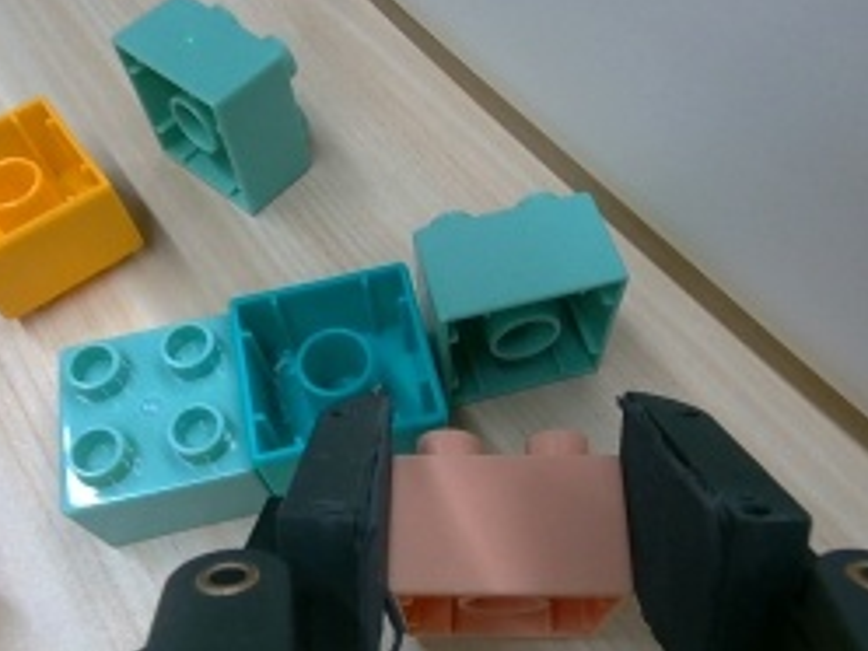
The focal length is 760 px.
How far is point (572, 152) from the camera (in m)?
0.16
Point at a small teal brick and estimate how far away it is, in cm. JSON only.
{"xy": [159, 477], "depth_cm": 12.2}
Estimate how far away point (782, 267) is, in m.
0.13
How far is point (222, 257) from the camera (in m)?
0.17
